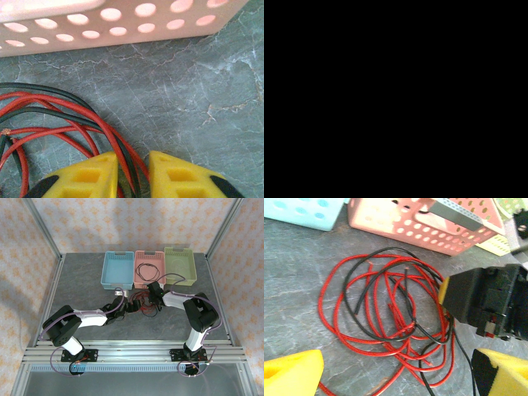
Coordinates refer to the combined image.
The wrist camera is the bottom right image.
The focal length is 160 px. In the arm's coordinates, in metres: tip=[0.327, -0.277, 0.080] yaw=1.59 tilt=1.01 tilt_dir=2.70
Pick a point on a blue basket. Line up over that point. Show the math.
Blue basket: pixel (301, 210)
Where the gripper would land: (354, 361)
Error right in the picture ≈ -0.069 m
Error up in the picture ≈ 0.117 m
Picture right, in the arm's axes = (cos(yaw), sin(yaw)) = (cos(1.59), sin(1.59)) = (-0.019, 1.000)
Picture up, in the arm's axes = (-sin(yaw), cos(yaw)) = (-1.000, -0.019)
Move = error right × picture right + error up × picture up = -0.069 × (-0.019, 1.000) + 0.117 × (-1.000, -0.019) = (-0.116, -0.071) m
Goal = tip + move = (0.327, -0.277) + (-0.116, -0.071) = (0.211, -0.348) m
Length of the move = √((-0.116)² + (-0.071)²) = 0.136 m
Lined up before the move (within 0.02 m)? 0.136 ≥ 0.02, so no
